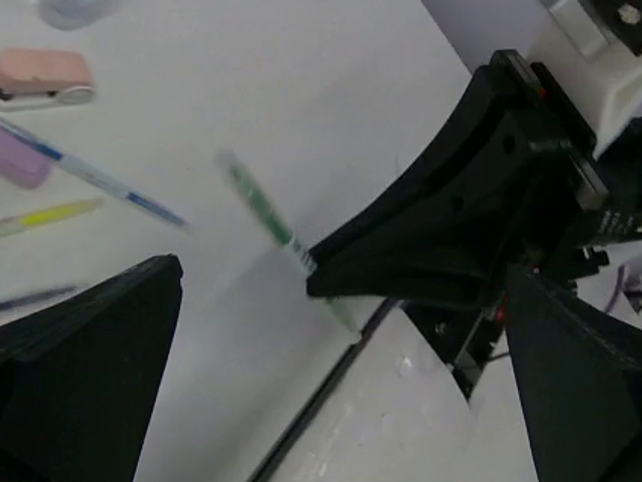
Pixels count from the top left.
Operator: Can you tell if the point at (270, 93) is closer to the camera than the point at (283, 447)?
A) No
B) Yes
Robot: A
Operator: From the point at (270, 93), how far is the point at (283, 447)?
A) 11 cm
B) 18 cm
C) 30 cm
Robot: C
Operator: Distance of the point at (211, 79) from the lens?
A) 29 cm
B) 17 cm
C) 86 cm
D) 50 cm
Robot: D
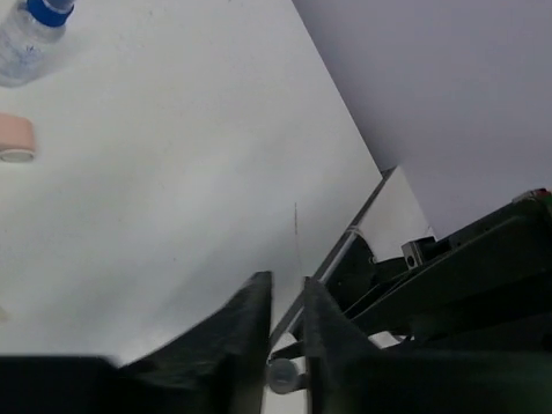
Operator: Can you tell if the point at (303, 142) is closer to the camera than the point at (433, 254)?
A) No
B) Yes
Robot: A
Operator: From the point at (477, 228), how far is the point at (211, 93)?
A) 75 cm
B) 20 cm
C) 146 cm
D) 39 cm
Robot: D
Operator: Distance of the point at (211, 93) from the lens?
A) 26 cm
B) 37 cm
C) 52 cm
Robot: C
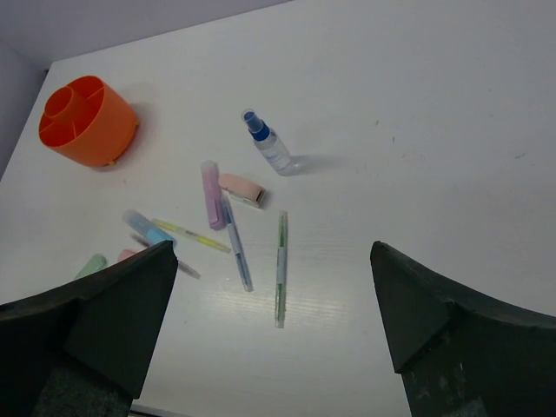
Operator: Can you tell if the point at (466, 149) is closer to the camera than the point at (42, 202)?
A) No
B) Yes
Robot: B
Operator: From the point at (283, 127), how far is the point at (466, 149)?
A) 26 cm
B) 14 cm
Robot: A
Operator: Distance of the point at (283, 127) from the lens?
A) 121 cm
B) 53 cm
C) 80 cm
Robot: B
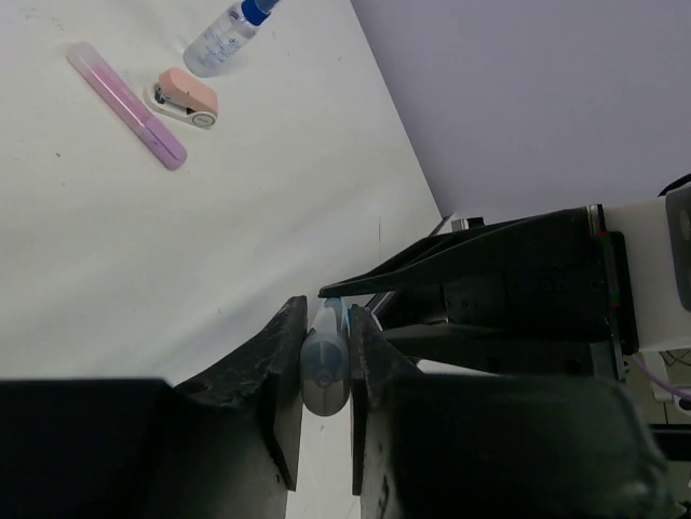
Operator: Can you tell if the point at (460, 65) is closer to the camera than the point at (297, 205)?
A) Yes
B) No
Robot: B
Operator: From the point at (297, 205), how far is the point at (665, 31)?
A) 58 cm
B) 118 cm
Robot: A
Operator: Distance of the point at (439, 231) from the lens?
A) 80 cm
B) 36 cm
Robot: A
